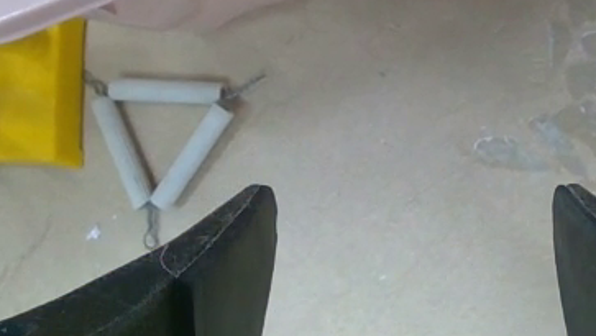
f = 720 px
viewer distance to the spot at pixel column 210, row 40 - 0.341 meters
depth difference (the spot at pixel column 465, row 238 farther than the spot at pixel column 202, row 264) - 0.203 meters
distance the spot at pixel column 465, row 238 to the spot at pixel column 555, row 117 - 0.066 meters
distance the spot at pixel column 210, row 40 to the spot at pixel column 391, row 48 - 0.085 meters
